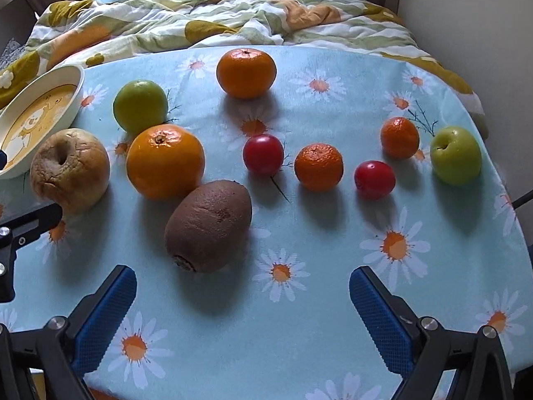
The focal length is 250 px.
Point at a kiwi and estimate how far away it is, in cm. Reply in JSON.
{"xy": [208, 231], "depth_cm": 14.4}
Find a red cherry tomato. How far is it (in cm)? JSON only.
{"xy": [263, 155], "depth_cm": 18.0}
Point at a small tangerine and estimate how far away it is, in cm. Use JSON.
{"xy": [318, 167], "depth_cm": 16.6}
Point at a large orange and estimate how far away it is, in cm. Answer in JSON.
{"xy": [165, 162], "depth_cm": 15.8}
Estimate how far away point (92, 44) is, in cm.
67.3
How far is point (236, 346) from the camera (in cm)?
14.1
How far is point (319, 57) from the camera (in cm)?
27.4
